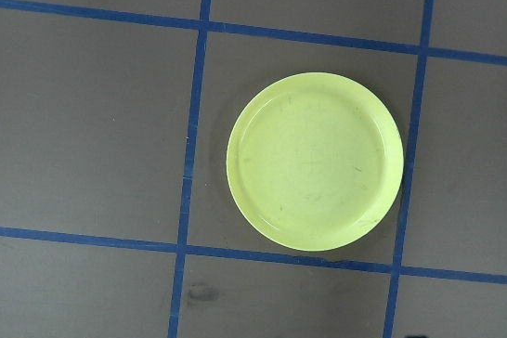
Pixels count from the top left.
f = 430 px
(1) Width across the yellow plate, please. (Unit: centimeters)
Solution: 18.6
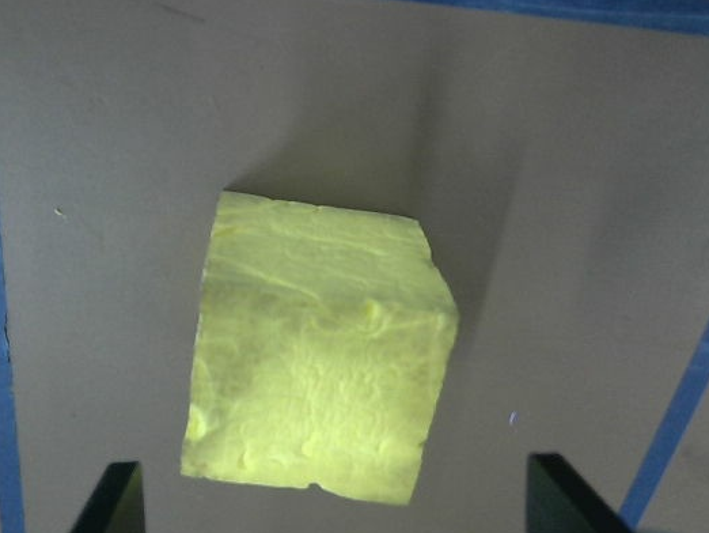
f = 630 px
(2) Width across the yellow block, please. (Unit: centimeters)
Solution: 5.9
